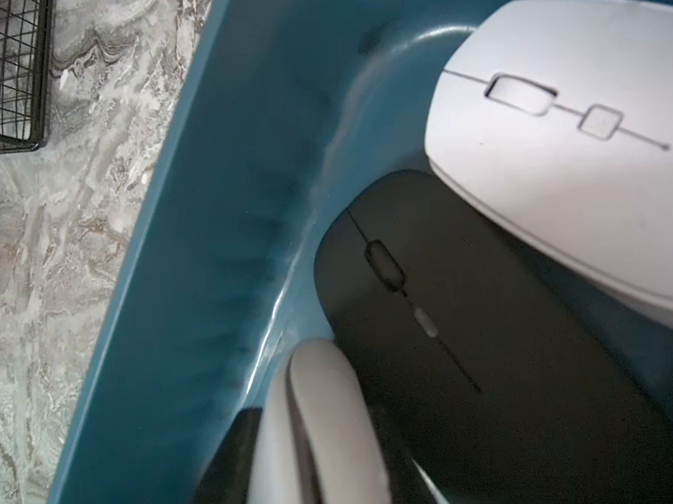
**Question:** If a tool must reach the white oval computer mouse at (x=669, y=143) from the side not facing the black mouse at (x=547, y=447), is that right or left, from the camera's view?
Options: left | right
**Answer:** right

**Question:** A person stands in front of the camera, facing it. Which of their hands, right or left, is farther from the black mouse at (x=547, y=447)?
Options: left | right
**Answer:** right

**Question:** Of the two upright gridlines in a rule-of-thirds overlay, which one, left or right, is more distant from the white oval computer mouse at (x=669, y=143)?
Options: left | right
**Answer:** left

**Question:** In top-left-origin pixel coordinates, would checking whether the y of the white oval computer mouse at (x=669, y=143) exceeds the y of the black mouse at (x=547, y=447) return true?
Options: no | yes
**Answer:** no

